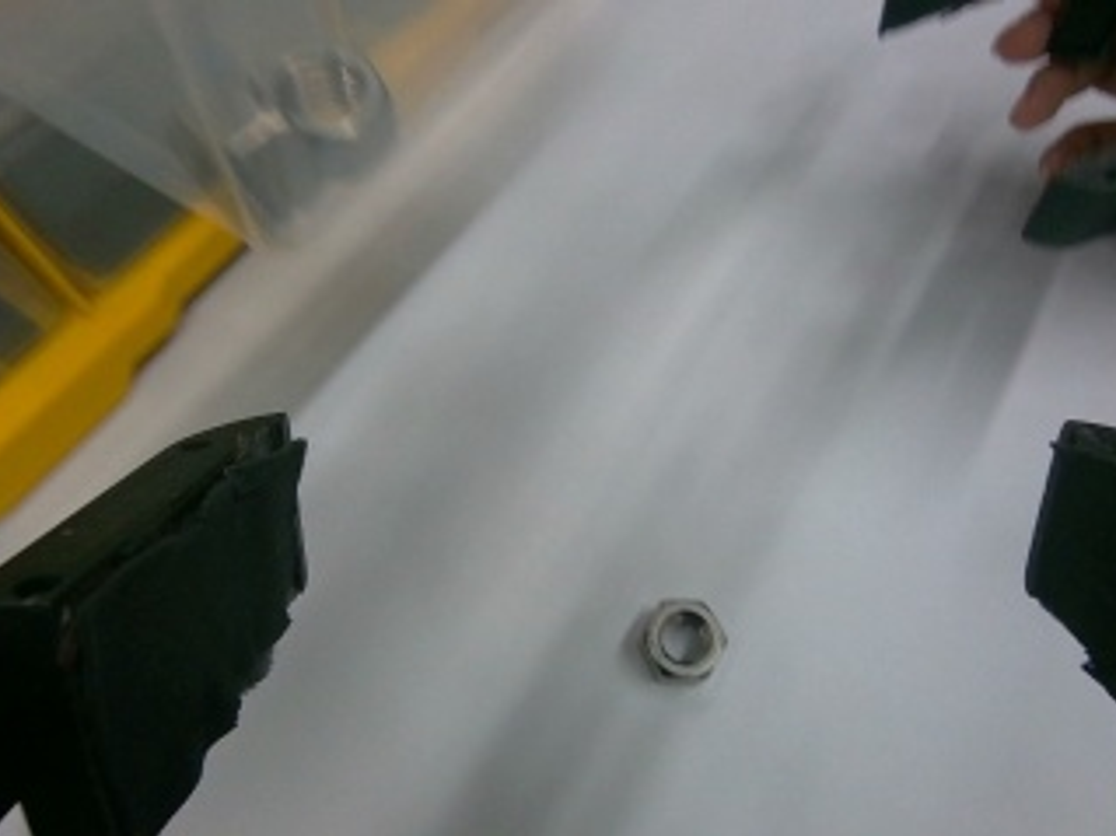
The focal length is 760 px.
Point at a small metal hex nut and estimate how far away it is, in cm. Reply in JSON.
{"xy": [687, 638], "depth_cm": 21.7}
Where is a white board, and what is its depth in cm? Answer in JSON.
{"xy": [830, 351], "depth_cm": 26.7}
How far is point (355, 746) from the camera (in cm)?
20.0
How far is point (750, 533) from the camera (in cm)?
23.5
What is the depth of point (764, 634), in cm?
22.2
